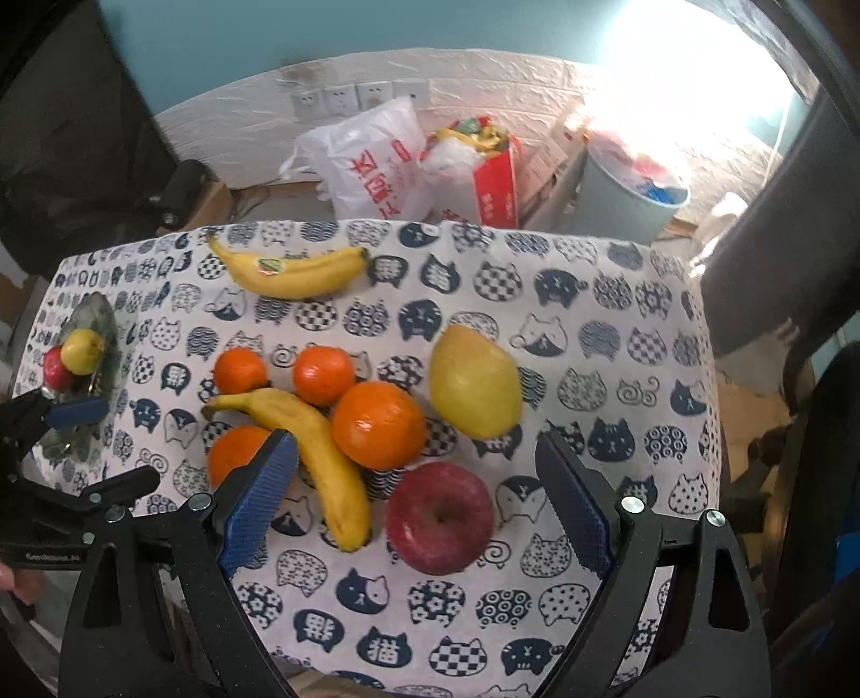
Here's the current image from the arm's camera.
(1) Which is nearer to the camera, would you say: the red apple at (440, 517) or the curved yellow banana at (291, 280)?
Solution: Should be the red apple.
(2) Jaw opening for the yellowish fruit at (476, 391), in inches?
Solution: Just about 2.8 inches.
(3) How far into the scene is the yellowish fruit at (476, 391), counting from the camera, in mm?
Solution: Close to 205 millimetres.
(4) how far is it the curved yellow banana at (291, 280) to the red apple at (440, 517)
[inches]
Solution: About 8.7 inches.
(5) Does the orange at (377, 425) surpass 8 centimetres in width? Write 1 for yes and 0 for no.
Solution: 0
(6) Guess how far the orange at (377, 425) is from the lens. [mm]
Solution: Roughly 205 millimetres from the viewpoint.
